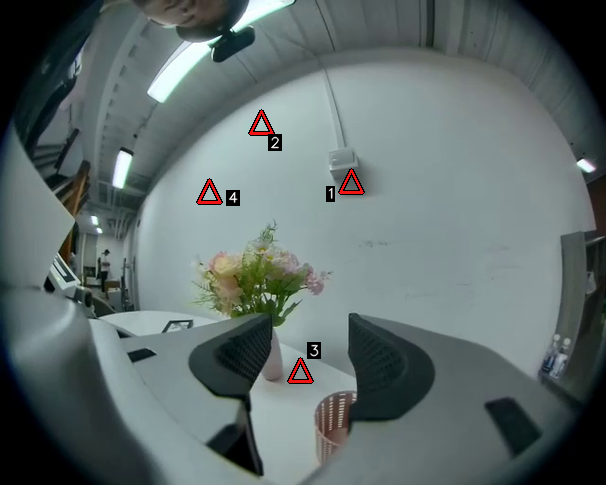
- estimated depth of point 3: 30.4 centimetres.
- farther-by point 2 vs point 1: 23.0 centimetres.
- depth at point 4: 73.9 centimetres.
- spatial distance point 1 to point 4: 79.6 centimetres.
